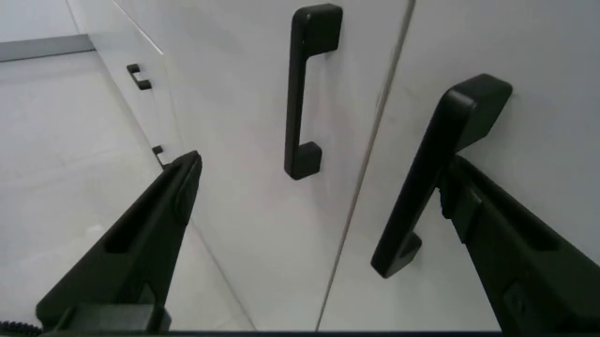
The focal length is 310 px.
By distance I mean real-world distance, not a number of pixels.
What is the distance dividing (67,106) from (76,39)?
20.21 inches

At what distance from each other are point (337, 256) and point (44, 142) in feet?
4.186

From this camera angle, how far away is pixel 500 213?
85 millimetres

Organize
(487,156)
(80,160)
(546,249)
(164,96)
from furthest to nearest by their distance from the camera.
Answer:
(80,160) → (164,96) → (487,156) → (546,249)

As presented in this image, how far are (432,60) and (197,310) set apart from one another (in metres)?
0.736

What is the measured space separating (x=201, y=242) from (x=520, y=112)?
0.824 meters

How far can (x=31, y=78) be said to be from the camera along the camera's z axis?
4.522ft

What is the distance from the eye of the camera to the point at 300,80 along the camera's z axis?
0.142 meters

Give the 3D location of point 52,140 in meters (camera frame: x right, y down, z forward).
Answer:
(-0.865, -0.105, 1.088)

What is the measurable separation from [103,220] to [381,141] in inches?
37.04

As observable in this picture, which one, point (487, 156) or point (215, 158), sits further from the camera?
point (215, 158)

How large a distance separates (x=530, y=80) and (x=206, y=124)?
313 millimetres

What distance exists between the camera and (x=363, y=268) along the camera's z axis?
18.5 cm

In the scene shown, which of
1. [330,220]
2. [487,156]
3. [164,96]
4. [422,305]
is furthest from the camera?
[164,96]

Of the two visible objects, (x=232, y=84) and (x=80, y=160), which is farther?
(x=80, y=160)

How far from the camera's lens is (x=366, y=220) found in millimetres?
167

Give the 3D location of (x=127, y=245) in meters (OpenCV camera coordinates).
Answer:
(-0.044, 0.020, 0.080)

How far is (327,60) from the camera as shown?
0.146 metres

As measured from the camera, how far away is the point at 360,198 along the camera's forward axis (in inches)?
6.41

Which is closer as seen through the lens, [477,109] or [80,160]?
[477,109]

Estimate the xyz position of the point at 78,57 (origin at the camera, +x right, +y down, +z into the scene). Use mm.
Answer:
(-1084, -563, 1519)

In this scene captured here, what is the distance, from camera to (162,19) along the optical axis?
357 mm

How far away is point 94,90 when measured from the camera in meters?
1.323
